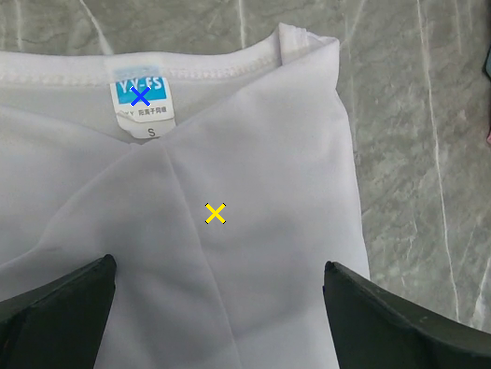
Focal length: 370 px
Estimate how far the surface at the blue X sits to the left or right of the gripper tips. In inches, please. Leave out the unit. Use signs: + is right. -1.4
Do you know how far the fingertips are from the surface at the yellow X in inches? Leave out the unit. 1.2
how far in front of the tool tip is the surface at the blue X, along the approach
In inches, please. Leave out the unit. 2.6
